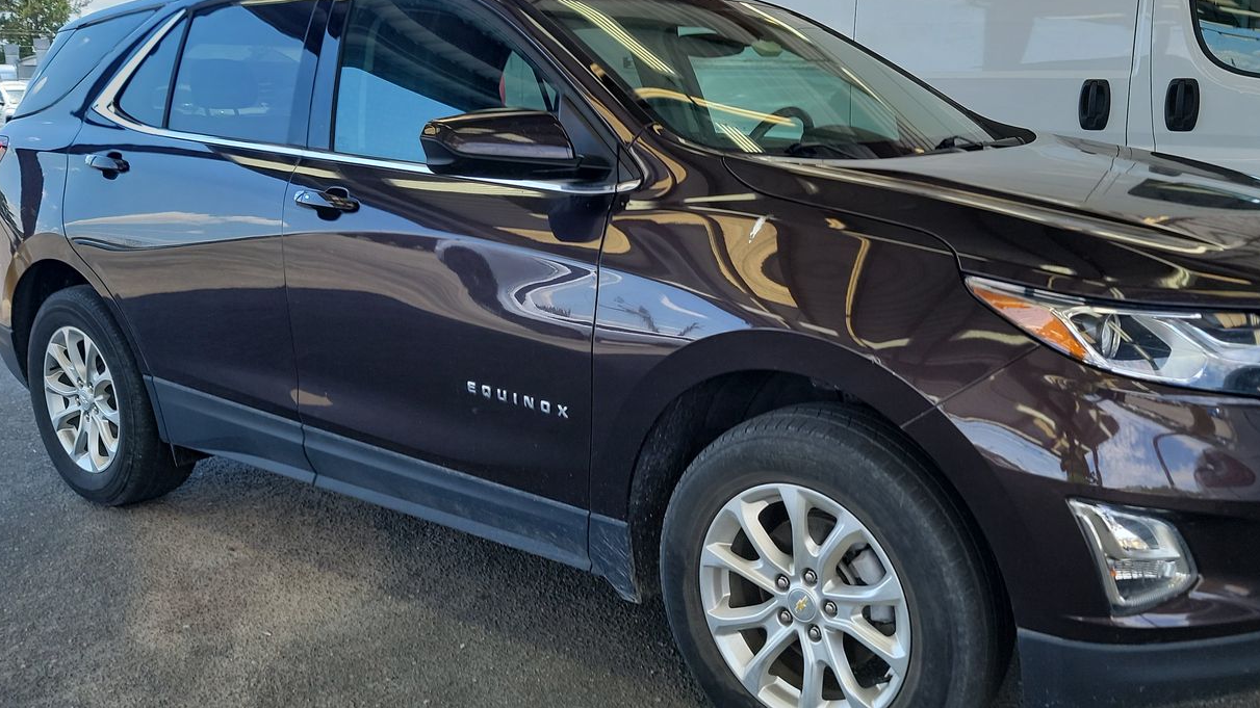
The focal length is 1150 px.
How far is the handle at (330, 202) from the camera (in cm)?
281.4
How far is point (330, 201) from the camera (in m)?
2.790
